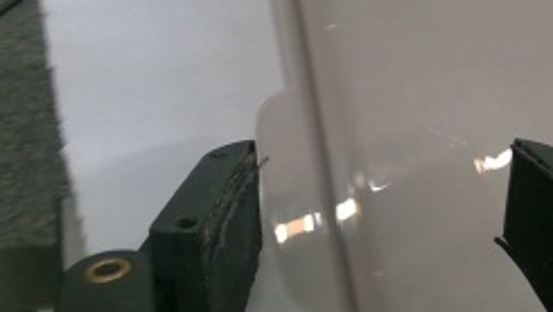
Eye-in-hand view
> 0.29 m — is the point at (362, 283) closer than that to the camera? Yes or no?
Yes
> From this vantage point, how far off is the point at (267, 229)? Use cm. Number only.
10.7
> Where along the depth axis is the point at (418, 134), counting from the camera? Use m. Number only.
0.139
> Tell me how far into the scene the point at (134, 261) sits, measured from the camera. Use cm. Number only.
7.0
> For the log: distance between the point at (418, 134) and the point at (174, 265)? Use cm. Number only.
9.1
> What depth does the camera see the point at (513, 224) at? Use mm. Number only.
90
